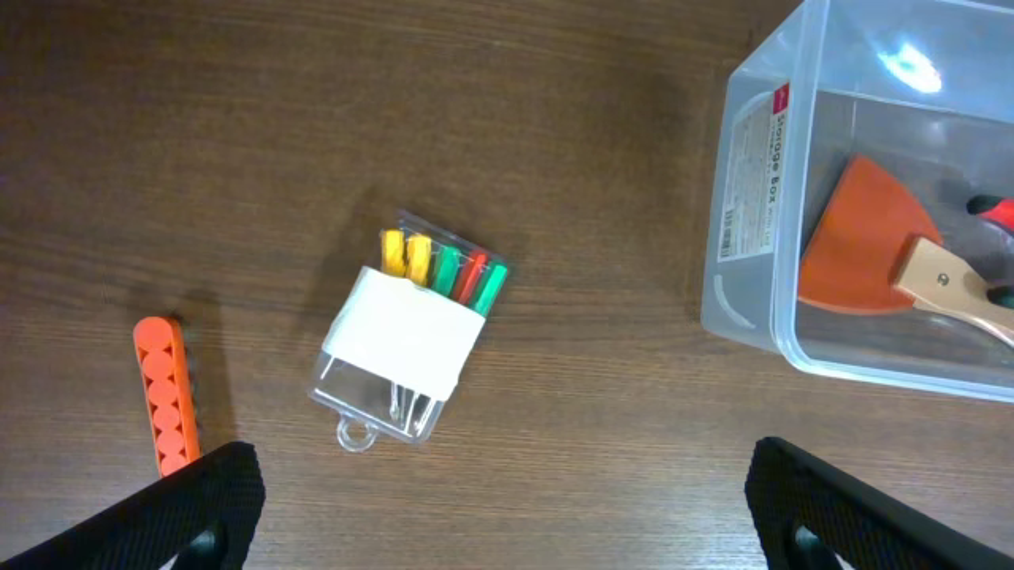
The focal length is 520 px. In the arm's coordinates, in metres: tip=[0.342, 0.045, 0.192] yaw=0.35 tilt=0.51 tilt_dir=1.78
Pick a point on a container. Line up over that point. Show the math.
Container: at (878, 78)
Where the gripper would land: (479, 363)
Gap right in the picture ≈ 0.233 m
Gap up in the picture ≈ 0.171 m
Picture right, in the arm's axes = (cos(yaw), sin(yaw)) = (cos(0.35), sin(0.35)) = (0.939, 0.343)
Picture up, in the arm's axes = (-sin(yaw), cos(yaw)) = (-0.343, 0.939)
Move = gap right * picture right + gap up * picture up = 0.233 * (0.939, 0.343) + 0.171 * (-0.343, 0.939) = (0.160, 0.240) m
New position = tip + move = (0.342, 0.045) + (0.160, 0.240) = (0.502, 0.285) m
Length of the move = sqrt(0.160^2 + 0.240^2) = 0.288 m
Lined up to begin with (within 0.02 m)? 0.288 >= 0.02, so no
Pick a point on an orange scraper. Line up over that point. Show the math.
Orange scraper: at (878, 269)
Where the gripper would land: (479, 363)
Gap right in the picture ≈ 0.242 m
Gap up in the picture ≈ 0.059 m
Picture right, in the arm's axes = (cos(yaw), sin(yaw)) = (cos(0.35), sin(0.35)) = (0.939, 0.343)
Picture up, in the arm's axes = (-sin(yaw), cos(yaw)) = (-0.343, 0.939)
Move = gap right * picture right + gap up * picture up = 0.242 * (0.939, 0.343) + 0.059 * (-0.343, 0.939) = (0.207, 0.138) m
New position = tip + move = (0.342, 0.045) + (0.207, 0.138) = (0.549, 0.183) m
Length of the move = sqrt(0.207^2 + 0.138^2) = 0.249 m
Lined up to begin with (within 0.02 m)? 0.249 >= 0.02, so no
